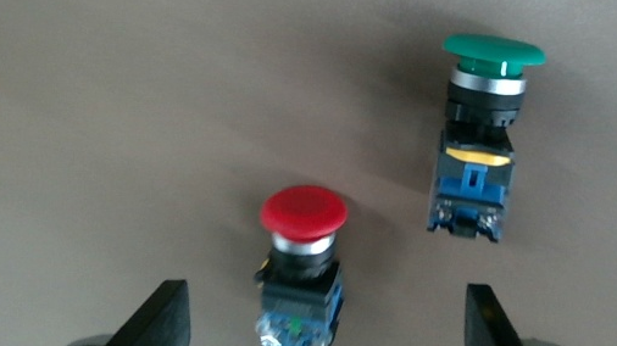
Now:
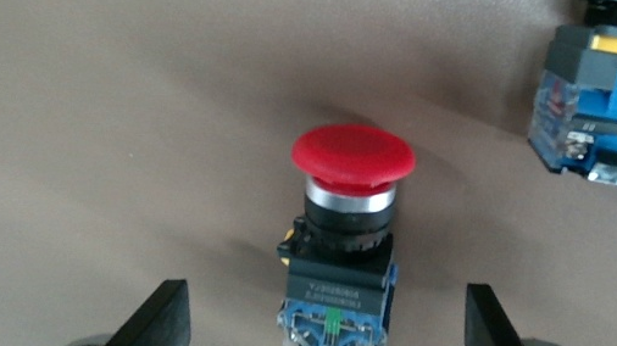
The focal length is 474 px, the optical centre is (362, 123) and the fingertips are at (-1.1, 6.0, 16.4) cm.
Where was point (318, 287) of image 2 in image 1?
[283, 302]
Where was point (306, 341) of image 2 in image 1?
[277, 340]
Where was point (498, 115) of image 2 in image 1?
[408, 179]
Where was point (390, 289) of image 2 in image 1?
[338, 300]
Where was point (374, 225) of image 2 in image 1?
[318, 262]
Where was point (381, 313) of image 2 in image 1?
[326, 320]
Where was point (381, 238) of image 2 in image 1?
[324, 269]
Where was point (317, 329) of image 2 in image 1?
[283, 332]
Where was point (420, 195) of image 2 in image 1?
[358, 233]
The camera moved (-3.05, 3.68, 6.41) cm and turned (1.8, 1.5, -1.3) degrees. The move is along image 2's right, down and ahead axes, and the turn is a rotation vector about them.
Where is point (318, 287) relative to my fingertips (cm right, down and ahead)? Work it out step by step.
Match in image 1: (283, 302)
Lens distortion: small
Corrected for the turn = (283, 302) rotated by (-1.8, -1.5, 1.3) degrees = (265, 318)
Disparity in x = 265 - 318 = -53 px
Pixels from centre = 265 - 362 = -97 px
Depth = (focal length · move right - pixels from centre · move ahead) / disparity = (474 · (-3.05) - (-97) · 6.41) / (-53) = (-1445.7 - (-621.77)) / (-53) = -823.93 / (-53) = 15.5 cm
Right of the camera = (x - centre x) · depth / focal length = (318 - 362) · 15.5 / 474 = -1.4 cm
Down from the camera = (y - centre y) · depth / focal length = (287 - 123) · 15.5 / 474 = 5.4 cm
Offset = (right, down, depth) - fingertips = (-1.4, 5.4, 15.5) - (-1.1, 6.0, 16.4) = (-0.3, -0.6, -0.9) cm
Would the fingertips close on that exact spot? yes
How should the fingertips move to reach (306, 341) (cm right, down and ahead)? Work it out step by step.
Match in image 1: (277, 340)
Lens distortion: small
Corrected for the turn = (277, 340) rotated by (-1.8, -1.5, 1.3) degrees = (258, 357)
Disparity in x = 258 - 306 = -48 px
Pixels from centre = 258 - 362 = -104 px
Depth = (focal length · move right - pixels from centre · move ahead) / disparity = (474 · (-3.05) - (-104) · 6.41) / (-48) = (-1445.7 - (-666.64)) / (-48) = -779.06 / (-48) = 16.2 cm
Right of the camera = (x - centre x) · depth / focal length = (306 - 362) · 16.2 / 474 = -1.9 cm
Down from the camera = (y - centre y) · depth / focal length = (341 - 123) · 16.2 / 474 = 7.5 cm
Offset = (right, down, depth) - fingertips = (-1.9, 7.5, 16.2) - (-1.1, 6.0, 16.4) = (-0.8, 1.5, -0.2) cm
Would the fingertips close on that exact spot? maybe
